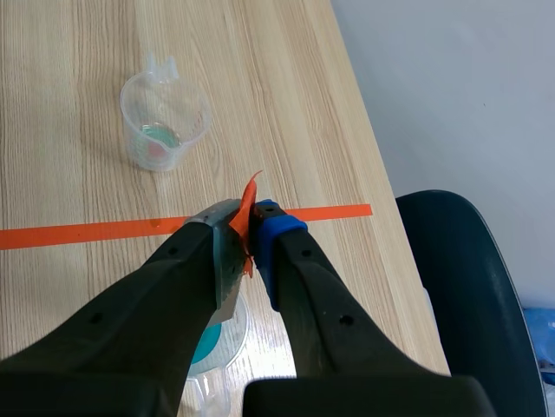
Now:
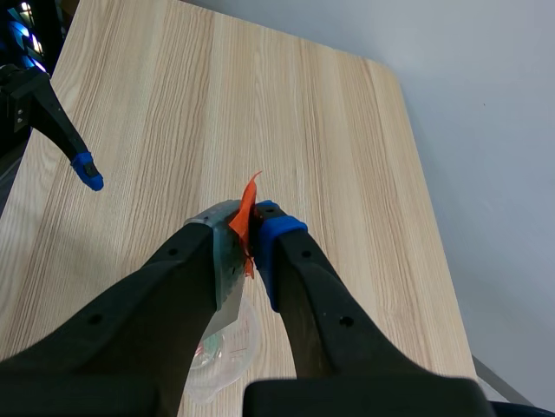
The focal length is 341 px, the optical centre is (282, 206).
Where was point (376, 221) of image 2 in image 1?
[301, 63]
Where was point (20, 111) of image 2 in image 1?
out of view
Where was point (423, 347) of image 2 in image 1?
[347, 157]
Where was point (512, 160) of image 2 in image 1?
[415, 20]
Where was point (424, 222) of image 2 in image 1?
[342, 66]
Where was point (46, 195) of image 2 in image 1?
out of view
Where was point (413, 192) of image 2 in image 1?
[331, 42]
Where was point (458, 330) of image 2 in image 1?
[374, 146]
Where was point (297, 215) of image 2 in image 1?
[232, 54]
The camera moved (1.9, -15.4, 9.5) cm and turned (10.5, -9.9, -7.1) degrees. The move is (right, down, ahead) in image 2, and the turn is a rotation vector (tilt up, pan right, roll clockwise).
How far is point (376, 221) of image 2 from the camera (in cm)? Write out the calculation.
In image 1: (301, 63)
Lens distortion: small
With the camera's turn undone = (301, 63) rotated by (-10.5, 9.9, 7.1) degrees = (372, 136)
Parallax in y = 136 − 221 = -85 px
Pixels from centre = 136 − 206 = -70 px
Depth = (focal length × move down − pixels from centre × move ahead) ÷ parallax = (341 × (-15.4) − (-70) × 9.5) ÷ (-85) = (-5251.4 − (-665)) ÷ (-85) = -4586.4 ÷ (-85) = 54.0 cm
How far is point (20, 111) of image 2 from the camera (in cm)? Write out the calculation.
In image 1: out of view, so can't triangulate
Depth by eye ≈ 22.3 cm
